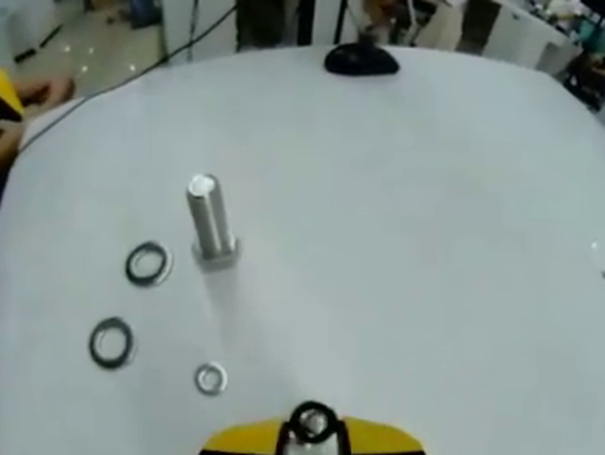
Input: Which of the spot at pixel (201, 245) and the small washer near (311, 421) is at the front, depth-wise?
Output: small washer near (311, 421)
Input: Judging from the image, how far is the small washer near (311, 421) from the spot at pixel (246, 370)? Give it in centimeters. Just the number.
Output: 6.7
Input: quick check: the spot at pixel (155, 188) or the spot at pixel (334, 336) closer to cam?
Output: spot at pixel (334, 336)
